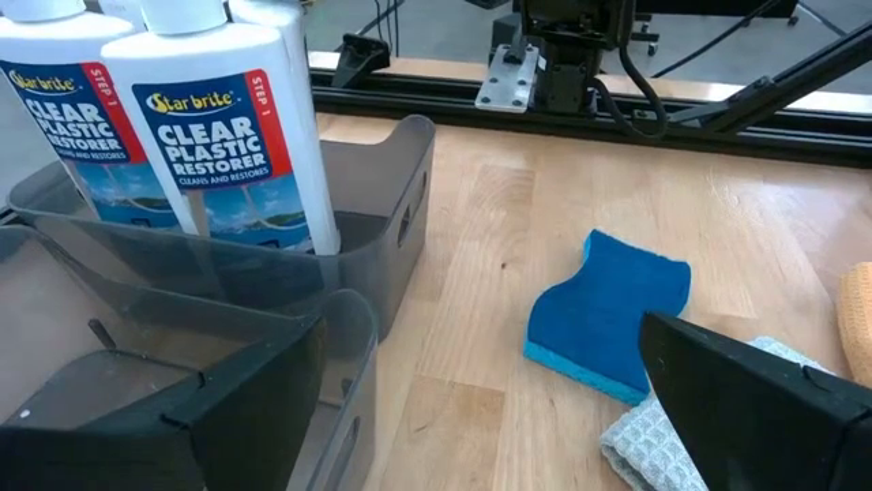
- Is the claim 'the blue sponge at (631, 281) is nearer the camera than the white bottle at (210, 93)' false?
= yes
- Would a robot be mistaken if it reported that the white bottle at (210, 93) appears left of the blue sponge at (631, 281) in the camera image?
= no
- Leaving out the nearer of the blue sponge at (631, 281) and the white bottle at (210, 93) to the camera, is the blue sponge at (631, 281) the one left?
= yes
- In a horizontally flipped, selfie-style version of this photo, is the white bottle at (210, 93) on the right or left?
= right
